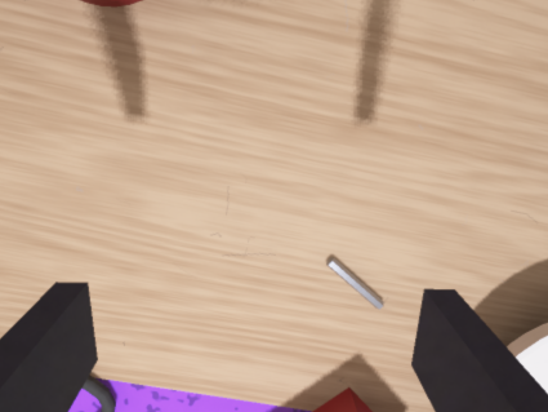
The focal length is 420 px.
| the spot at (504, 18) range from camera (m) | 0.159 |
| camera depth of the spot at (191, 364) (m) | 0.197 |
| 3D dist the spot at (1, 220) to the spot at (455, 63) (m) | 0.195 |
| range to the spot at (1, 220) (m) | 0.173 |
